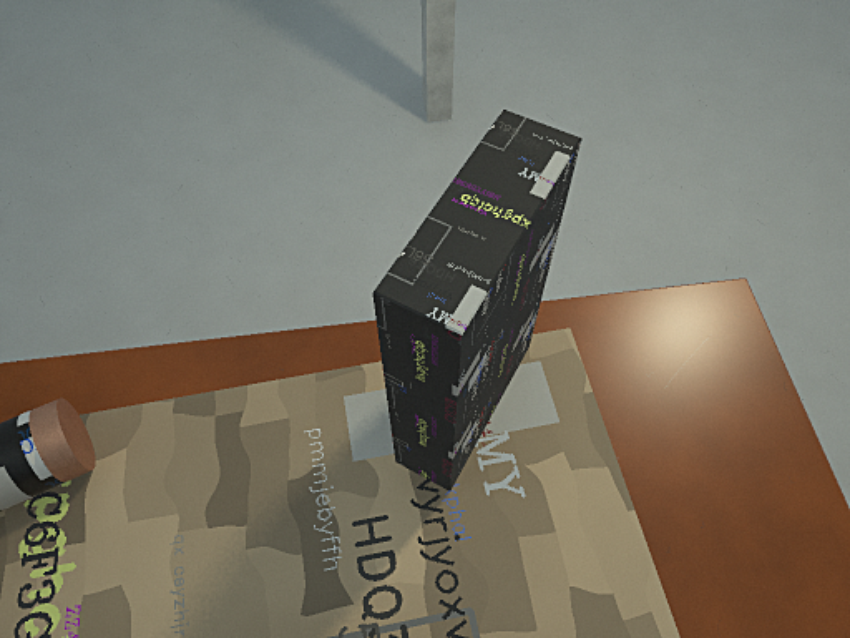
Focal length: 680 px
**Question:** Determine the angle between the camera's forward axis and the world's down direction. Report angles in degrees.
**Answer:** 31 degrees

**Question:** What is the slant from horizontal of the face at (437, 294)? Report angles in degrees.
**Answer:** 0 degrees

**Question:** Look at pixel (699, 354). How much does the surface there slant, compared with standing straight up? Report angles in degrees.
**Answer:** 90 degrees

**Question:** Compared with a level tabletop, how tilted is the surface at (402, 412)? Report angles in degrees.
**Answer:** 90 degrees

